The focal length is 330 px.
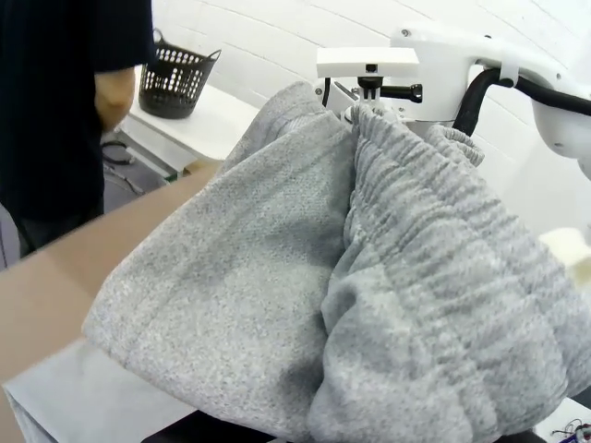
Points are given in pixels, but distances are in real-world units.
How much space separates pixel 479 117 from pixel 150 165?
198.7 cm

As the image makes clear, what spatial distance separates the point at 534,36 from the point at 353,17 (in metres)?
0.959

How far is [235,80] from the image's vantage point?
5.791 feet

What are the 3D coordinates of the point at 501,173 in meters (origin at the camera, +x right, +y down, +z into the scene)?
(1.071, -0.272, 1.479)

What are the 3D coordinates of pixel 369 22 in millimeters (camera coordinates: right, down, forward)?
(377, -1017, 1427)

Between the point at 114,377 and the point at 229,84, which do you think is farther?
the point at 229,84

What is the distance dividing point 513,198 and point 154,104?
1708 millimetres

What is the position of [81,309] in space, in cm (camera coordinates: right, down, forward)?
(-29.3, 11.5, 38.4)

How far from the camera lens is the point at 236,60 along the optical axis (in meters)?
1.713

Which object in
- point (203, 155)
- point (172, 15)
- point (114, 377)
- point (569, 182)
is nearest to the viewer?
point (114, 377)

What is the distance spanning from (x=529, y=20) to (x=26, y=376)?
212.1cm

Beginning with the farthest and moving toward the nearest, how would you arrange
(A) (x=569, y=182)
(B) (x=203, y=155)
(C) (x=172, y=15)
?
(C) (x=172, y=15) → (A) (x=569, y=182) → (B) (x=203, y=155)

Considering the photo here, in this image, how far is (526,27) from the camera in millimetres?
1161

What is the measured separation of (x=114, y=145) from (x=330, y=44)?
1.630m

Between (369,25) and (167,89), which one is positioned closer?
(167,89)

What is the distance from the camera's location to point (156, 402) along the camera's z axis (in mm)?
340

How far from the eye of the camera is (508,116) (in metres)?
1.364

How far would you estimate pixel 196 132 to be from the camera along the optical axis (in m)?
0.943

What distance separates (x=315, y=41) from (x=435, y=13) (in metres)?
0.640

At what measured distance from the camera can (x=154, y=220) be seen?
1.909ft

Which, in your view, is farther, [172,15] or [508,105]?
[172,15]

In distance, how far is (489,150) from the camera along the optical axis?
4.815 feet

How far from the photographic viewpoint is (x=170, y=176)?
2.040 meters
